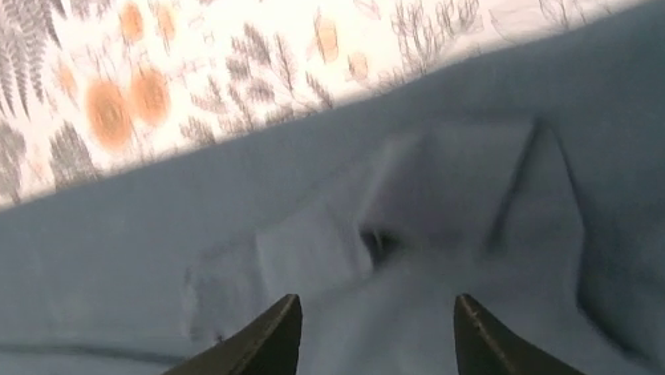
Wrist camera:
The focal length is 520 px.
Question: How far to the side of the end effector does the blue cloth located at (597, 178) lie in m?
Answer: right: 0.075

Question: For this image, determine the depth of the blue cloth located at (597, 178). Report lengths in m. Just the number.
Answer: 0.176

